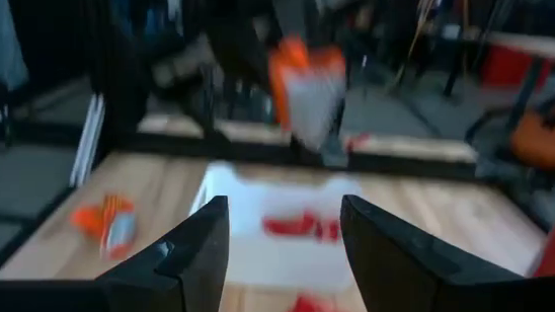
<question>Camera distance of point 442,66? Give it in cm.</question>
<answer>409.6cm</answer>
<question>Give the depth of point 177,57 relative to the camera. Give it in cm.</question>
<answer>23.1cm</answer>
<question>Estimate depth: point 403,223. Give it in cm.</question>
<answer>8.6cm</answer>
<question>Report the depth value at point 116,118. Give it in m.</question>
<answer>0.589m</answer>
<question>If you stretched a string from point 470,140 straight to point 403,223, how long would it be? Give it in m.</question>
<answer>3.249m</answer>
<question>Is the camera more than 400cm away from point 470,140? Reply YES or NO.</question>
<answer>NO</answer>
